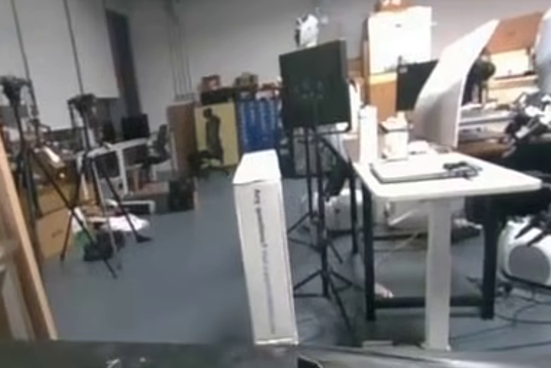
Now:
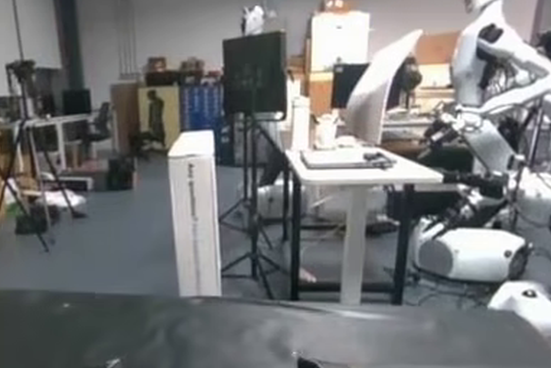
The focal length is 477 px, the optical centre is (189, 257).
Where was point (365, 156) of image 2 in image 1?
[446, 166]
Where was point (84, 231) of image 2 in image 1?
[149, 254]
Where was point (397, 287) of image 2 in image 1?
[486, 300]
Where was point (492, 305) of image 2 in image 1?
out of view
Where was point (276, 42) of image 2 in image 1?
[335, 52]
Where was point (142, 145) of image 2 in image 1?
[200, 163]
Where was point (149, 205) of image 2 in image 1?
[212, 224]
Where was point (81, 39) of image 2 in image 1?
[137, 67]
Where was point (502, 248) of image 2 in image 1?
out of view
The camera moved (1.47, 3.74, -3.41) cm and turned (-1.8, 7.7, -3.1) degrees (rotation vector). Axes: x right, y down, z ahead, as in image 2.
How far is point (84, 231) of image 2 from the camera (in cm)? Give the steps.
Same point in image 1: (149, 254)
Lens distortion: small
With the camera's turn undone = (149, 254) rotated by (1.8, -7.7, 3.1) degrees = (84, 235)
Disparity in y = 235 - 231 = 4 px, too small to triangulate
Depth ≈ 378.6 cm
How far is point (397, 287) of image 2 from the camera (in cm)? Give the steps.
Same point in image 1: (486, 300)
Lens distortion: small
With the camera's turn undone = (486, 300) rotated by (1.8, -7.7, 3.1) degrees = (401, 296)
Disparity in y = 296 - 287 = 9 px, too small to triangulate
Depth ≈ 222.4 cm
